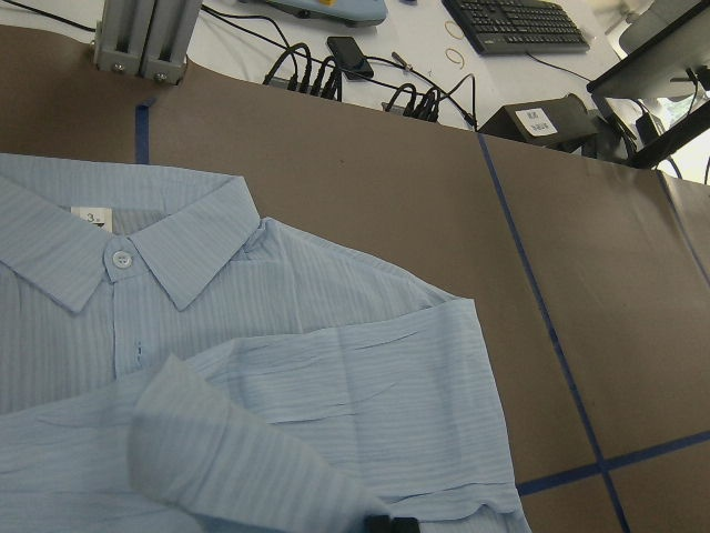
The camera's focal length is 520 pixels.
**How far would I have to move to get from point 316,456 to point 12,313 in a straight line? In millimeters, please. Just the number.**
205

**camera to point 12,313 distance pls
In millimeters, please. Just the number.**
307

**Point 59,29 is how far from the camera? In millimeters, please. Just the number.**
544

**How far is point 202,222 from me, looking through this camera? In millimeters, please. Just the number.**
398

